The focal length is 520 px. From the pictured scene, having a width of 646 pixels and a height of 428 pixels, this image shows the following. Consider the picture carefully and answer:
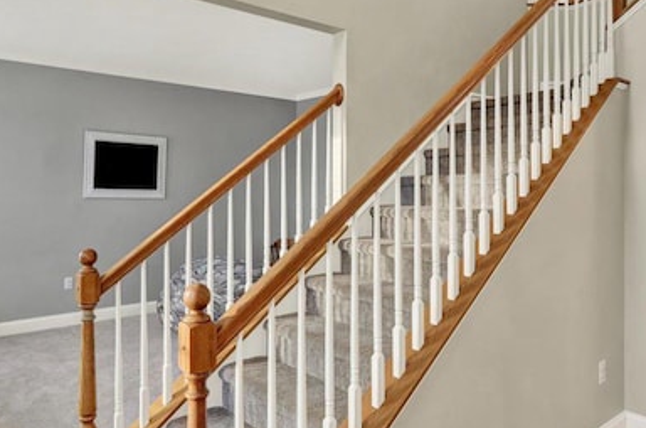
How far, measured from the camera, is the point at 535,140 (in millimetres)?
2352

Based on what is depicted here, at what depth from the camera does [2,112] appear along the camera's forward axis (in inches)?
211

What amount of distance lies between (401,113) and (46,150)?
4236 millimetres

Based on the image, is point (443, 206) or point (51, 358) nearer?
point (443, 206)

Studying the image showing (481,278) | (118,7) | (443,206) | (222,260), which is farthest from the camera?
(222,260)

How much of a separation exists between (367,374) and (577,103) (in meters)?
1.80

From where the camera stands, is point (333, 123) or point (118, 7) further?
point (118, 7)

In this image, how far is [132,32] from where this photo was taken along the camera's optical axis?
464cm

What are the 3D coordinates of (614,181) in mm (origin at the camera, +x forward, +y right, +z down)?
(2894, 1658, -186)

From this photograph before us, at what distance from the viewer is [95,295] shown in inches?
84.1

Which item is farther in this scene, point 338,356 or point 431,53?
point 431,53

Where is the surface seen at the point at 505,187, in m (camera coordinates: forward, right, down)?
(2.45, 0.87, -0.12)

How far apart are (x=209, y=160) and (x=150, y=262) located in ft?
4.87

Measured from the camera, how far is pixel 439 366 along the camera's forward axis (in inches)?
74.0

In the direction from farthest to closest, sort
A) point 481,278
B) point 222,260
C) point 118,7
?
point 222,260, point 118,7, point 481,278

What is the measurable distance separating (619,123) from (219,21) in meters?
3.09

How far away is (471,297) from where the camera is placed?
198cm

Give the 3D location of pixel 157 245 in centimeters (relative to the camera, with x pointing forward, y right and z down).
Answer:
(224, -70, 13)

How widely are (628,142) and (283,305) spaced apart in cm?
219

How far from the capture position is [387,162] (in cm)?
166

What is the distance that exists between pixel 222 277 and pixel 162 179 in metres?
1.97

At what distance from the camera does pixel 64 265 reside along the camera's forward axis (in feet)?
19.0

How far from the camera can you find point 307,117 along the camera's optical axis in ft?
8.82
